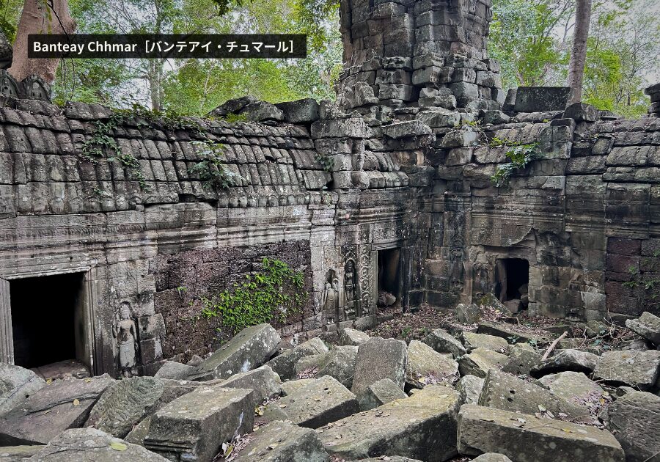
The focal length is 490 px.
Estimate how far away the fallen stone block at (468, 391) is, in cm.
453.1
